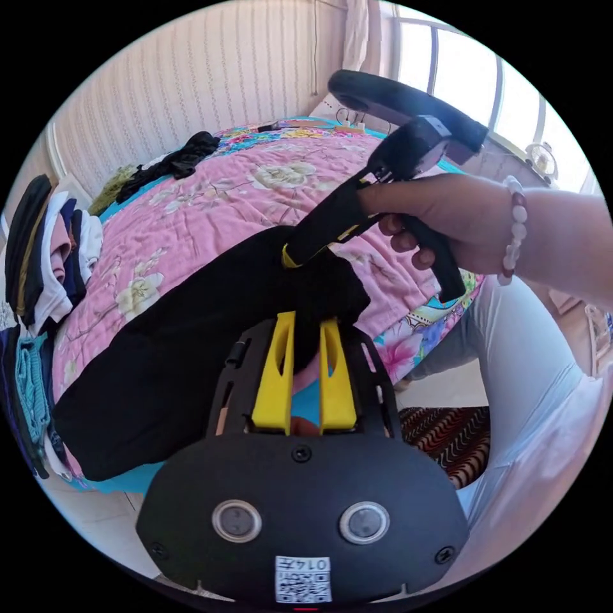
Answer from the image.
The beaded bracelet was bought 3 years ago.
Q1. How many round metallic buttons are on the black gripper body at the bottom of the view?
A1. Two

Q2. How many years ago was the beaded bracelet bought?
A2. The beaded bracelet was bought 3 years ago.

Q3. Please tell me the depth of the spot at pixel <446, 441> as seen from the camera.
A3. 10.8 in

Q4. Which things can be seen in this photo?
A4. There are folded clothes, a black garment, a floral bedspread, a person's arm with a beaded bracelet, and two black hand-held grippers.

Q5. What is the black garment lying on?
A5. A bed with a pink floral cover

